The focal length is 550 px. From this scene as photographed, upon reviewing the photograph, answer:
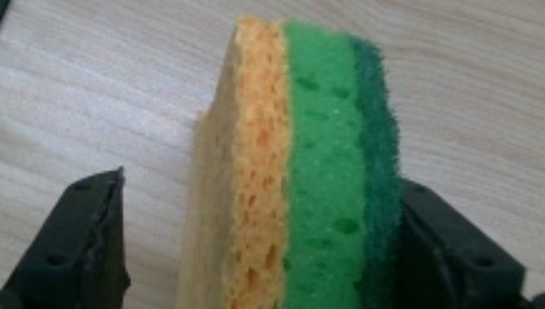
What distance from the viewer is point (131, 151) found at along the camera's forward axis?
0.177 meters

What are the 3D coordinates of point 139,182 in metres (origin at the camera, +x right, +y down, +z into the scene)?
(-0.044, 0.009, 0.177)

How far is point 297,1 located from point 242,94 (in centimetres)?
11.4

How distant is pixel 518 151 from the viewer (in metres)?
0.203

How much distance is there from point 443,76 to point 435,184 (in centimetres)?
3.8

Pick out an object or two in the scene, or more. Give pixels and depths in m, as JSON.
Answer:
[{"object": "sponge", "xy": [292, 254], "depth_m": 0.084}]

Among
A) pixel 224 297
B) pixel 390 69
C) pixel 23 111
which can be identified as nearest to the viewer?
pixel 224 297

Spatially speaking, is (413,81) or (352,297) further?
(413,81)

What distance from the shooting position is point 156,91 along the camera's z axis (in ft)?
0.595

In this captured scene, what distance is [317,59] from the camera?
3.77 inches

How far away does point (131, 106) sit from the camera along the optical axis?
179mm

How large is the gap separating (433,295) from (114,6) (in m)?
0.146

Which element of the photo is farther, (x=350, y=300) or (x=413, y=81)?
(x=413, y=81)

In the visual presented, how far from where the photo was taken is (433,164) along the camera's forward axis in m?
0.197

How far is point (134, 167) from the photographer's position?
0.581 feet

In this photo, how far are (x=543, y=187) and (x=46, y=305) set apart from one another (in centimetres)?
18.2

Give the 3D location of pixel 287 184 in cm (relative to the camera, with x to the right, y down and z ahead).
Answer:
(0.2, 0.5, 8.6)

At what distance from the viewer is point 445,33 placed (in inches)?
8.03
